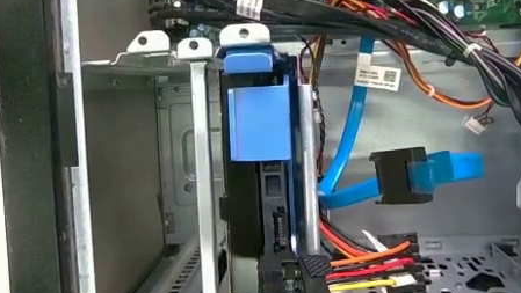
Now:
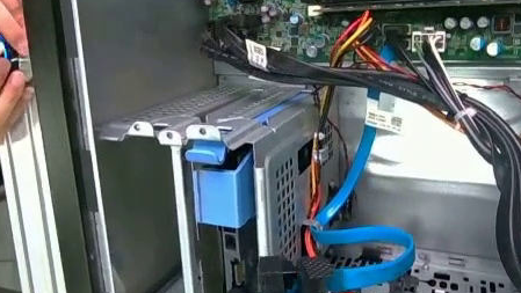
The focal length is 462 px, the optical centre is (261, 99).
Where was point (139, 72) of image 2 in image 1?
[102, 15]
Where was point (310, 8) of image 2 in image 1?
out of view
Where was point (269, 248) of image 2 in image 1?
[311, 193]
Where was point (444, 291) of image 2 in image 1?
[437, 270]
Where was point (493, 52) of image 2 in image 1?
[460, 14]
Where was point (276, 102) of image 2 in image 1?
hidden
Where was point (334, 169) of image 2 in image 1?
hidden
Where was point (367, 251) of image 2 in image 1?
hidden
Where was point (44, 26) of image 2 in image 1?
out of view
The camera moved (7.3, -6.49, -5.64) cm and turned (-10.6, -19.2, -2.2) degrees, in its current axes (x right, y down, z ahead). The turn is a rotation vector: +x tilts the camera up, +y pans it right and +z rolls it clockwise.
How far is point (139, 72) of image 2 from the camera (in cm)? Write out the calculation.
Same point in image 1: (102, 15)
Lens distortion: small
Without the rotation = (102, 15) rotated by (10.6, 19.2, 2.2) degrees = (264, -74)
Disparity in y = -74 - 72 = -146 px
Pixels from centre = -74 - 99 = -173 px
Depth = (focal length * move down - pixels from centre * move ahead) / disparity = (462 * (-6.49) - (-173) * (-5.64)) / (-146) = (-2998.38 - 975.72) / (-146) = -3974.1 / (-146) = 27.2 cm
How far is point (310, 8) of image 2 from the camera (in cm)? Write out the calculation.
Same point in image 1: out of view, so can't triangulate
Estimated depth: about 29.3 cm
